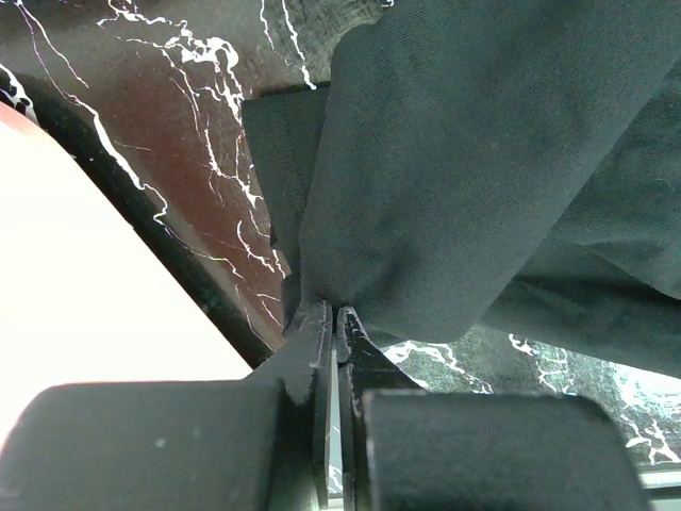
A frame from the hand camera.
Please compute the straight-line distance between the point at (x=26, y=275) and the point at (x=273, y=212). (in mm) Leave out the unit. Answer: 193
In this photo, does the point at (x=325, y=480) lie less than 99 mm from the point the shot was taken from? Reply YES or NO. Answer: YES
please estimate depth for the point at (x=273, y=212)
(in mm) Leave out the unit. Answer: 237
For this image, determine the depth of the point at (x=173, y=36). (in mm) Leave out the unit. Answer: 210
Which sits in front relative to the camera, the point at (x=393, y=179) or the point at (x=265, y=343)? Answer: point at (x=393, y=179)
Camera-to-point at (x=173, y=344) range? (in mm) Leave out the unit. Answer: 293
